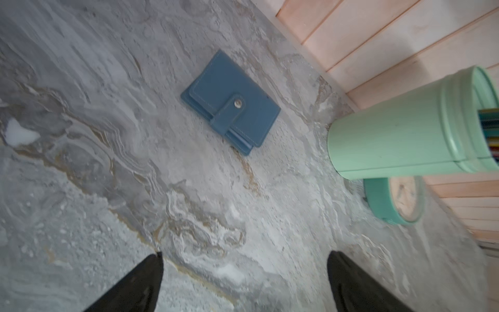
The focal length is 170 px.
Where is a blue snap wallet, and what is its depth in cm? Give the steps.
Position in the image: (224, 95)
Opposite edges: (200, 74), (266, 135)
Span in the image = √((266 - 200)² + (135 - 74)²) = 90 px
Actual span ≈ 10.1 cm
Distance = focal length · actual span / span in the image = 170 · 10.1 / 90 = 19.1 cm
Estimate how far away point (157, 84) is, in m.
0.190
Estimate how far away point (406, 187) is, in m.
0.313
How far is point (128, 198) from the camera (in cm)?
16.6
